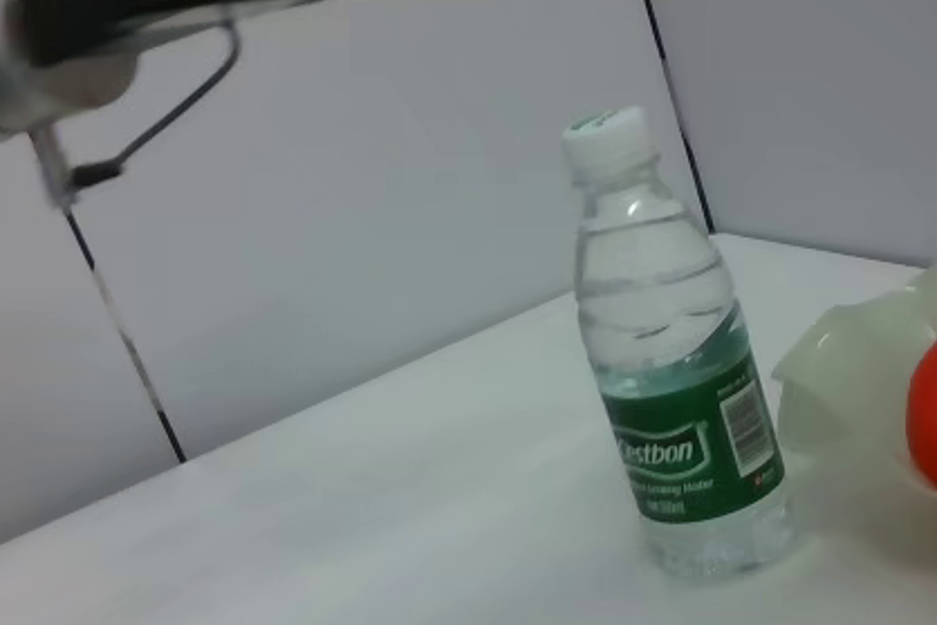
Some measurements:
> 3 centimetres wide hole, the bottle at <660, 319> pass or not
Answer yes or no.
no
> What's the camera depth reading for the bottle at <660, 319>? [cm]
48.7
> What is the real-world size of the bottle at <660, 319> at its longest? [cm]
17.9
